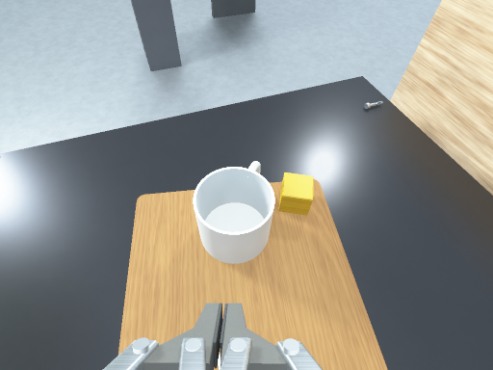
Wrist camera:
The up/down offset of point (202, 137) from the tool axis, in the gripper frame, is 47mm up.
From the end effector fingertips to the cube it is 272mm.
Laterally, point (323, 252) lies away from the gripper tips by 103mm right.
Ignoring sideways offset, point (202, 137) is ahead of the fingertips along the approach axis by 395mm.
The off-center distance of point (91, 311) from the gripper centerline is 166mm left.
